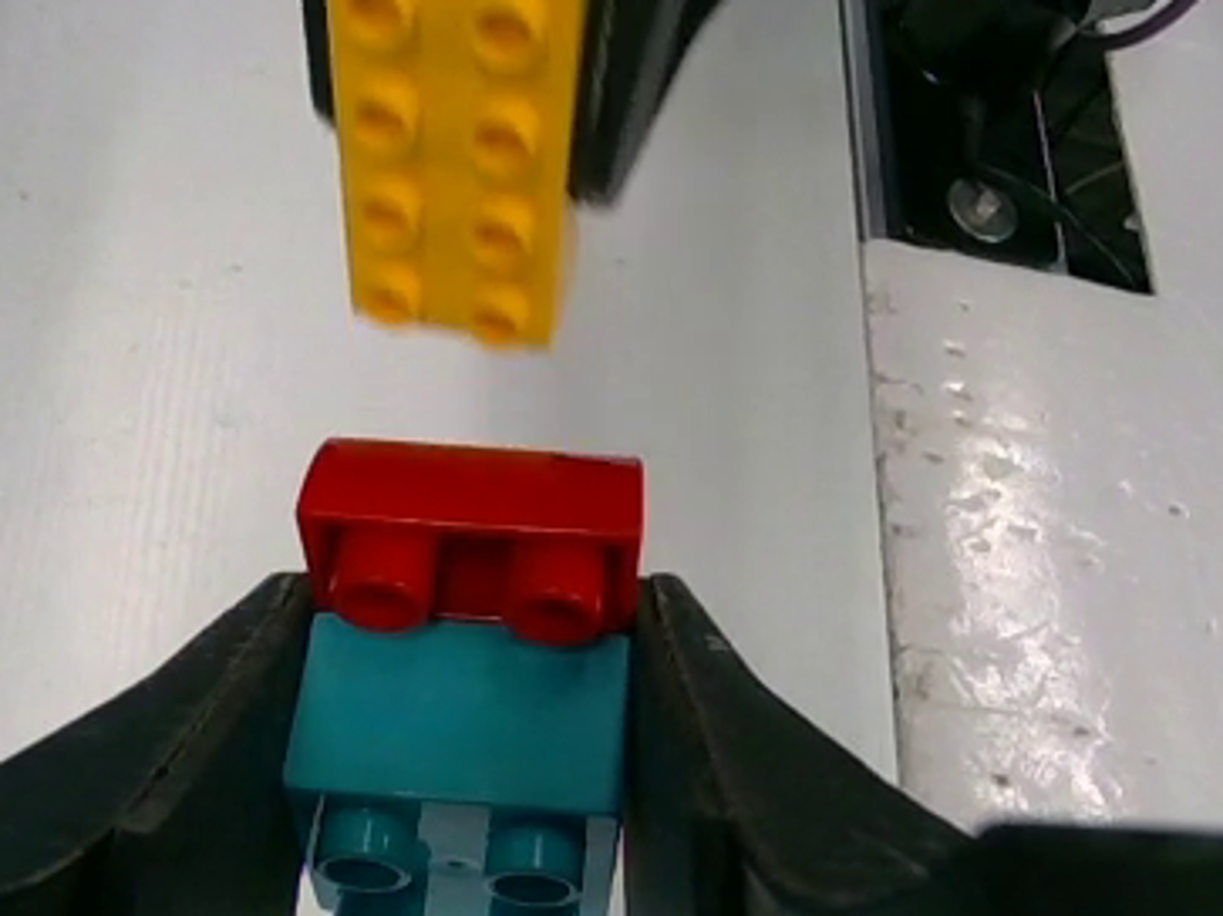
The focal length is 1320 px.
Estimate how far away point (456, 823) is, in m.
0.119
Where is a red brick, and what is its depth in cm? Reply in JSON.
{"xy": [469, 537], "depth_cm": 11.9}
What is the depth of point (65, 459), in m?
0.375
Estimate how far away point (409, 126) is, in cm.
16.7
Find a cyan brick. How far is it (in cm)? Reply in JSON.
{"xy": [459, 759], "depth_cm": 11.7}
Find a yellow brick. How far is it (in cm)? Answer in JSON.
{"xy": [469, 99], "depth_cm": 16.6}
